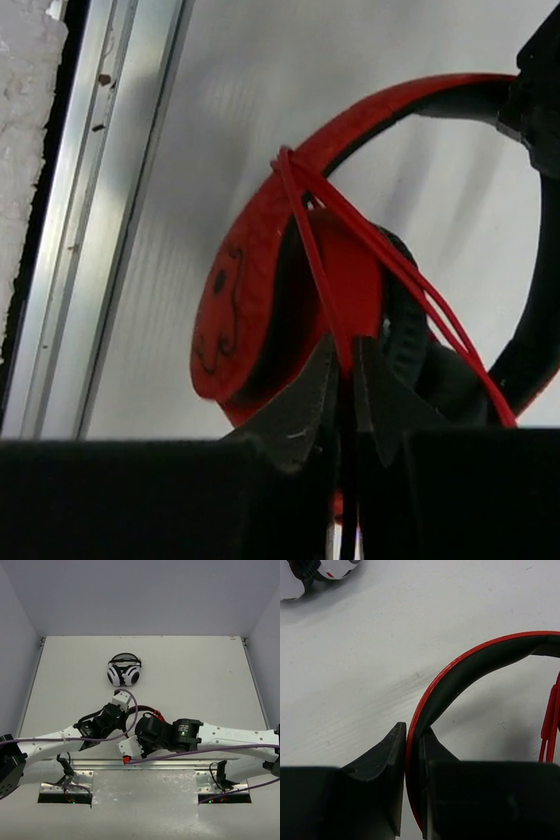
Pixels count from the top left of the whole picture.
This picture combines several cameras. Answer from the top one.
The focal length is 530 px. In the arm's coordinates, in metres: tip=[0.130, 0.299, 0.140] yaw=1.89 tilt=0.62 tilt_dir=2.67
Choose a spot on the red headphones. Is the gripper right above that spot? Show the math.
Red headphones: at (266, 295)
Spot straight below the gripper: (307, 283)
Error right in the image ~ -0.014 m
Error up in the image ~ -0.001 m
Image right, in the arm's axes = (cos(yaw), sin(yaw)) = (cos(1.89), sin(1.89)) = (-0.314, 0.949)
Image up, in the arm's axes = (-sin(yaw), cos(yaw)) = (-0.949, -0.314)
Move = error right * image right + error up * image up = -0.014 * (-0.314, 0.949) + (-0.001) * (-0.949, -0.314) = (0.005, -0.013) m
Goal = tip + move = (0.130, 0.299) + (0.005, -0.013) = (0.135, 0.286) m
Length of the move = sqrt(0.005**2 + (-0.013)**2) = 0.014 m
Lined up (within 0.02 m)? 0.014 < 0.02, so yes
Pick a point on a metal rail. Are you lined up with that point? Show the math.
Metal rail: at (116, 155)
Spot straight below the gripper: (307, 283)
Error right in the image ~ -0.043 m
Error up in the image ~ 0.016 m
Image right, in the arm's axes = (cos(yaw), sin(yaw)) = (cos(1.89), sin(1.89)) = (-0.314, 0.949)
Image up, in the arm's axes = (-sin(yaw), cos(yaw)) = (-0.949, -0.314)
Move = error right * image right + error up * image up = -0.043 * (-0.314, 0.949) + 0.016 * (-0.949, -0.314) = (-0.002, -0.046) m
Goal = tip + move = (0.130, 0.299) + (-0.002, -0.046) = (0.128, 0.253) m
Length of the move = sqrt((-0.002)**2 + (-0.046)**2) = 0.046 m
Lined up (within 0.02 m)? 0.046 >= 0.02, so no
